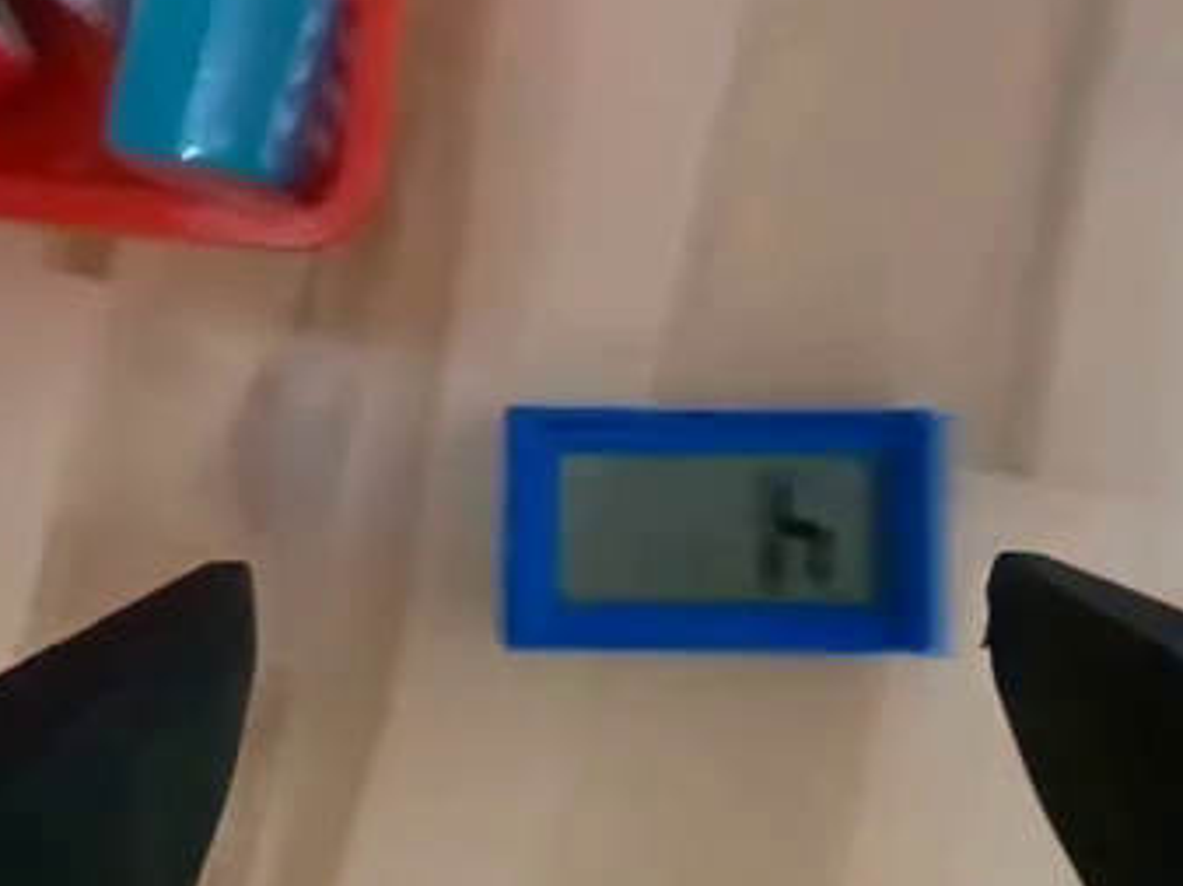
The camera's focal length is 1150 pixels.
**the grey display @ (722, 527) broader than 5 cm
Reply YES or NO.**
NO.

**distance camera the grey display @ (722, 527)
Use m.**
Roughly 0.167 m.

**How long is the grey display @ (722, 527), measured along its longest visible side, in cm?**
Roughly 4.5 cm.

